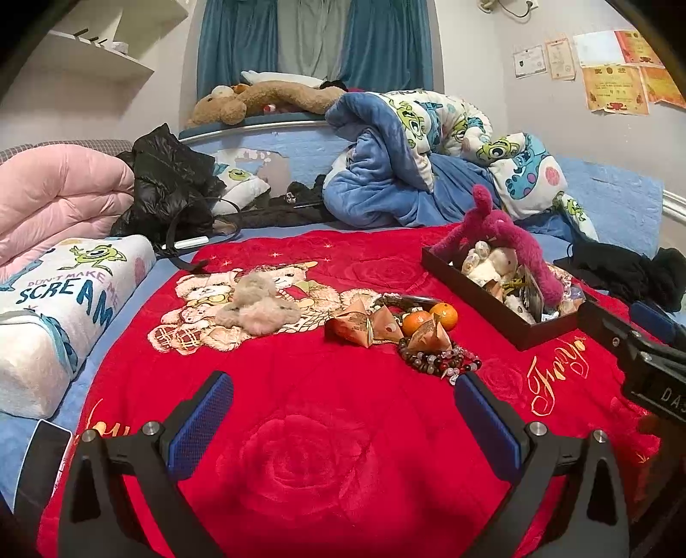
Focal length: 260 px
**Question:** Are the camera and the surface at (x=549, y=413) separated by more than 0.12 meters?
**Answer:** Yes

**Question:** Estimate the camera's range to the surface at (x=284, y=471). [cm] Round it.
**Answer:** 16 centimeters

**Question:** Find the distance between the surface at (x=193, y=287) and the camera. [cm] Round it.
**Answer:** 44 centimeters

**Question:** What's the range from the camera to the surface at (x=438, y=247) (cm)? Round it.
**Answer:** 48 centimeters

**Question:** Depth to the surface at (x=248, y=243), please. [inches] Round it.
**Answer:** 26 inches

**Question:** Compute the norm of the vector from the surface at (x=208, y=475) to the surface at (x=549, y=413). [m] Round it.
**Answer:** 0.31 meters

